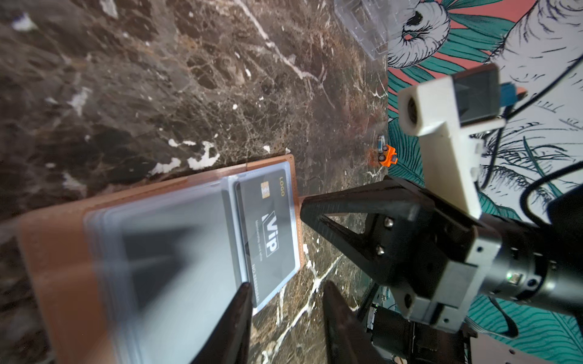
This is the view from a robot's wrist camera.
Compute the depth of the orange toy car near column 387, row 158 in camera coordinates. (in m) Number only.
0.466
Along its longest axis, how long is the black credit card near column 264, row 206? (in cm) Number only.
8.7
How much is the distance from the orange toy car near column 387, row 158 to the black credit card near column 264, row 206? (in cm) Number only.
40.2
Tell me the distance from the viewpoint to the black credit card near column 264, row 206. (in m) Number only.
0.155
